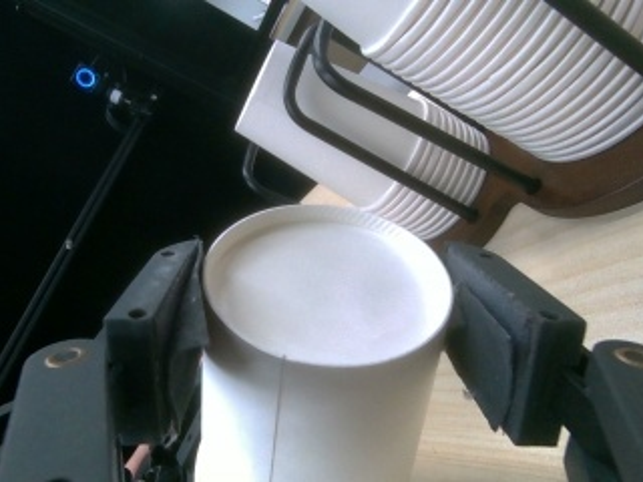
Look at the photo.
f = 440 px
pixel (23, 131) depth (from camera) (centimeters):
146.9
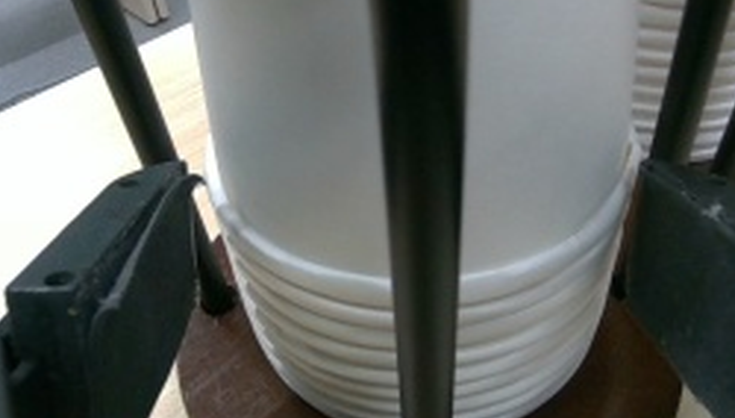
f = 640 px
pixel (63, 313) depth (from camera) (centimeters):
6.4
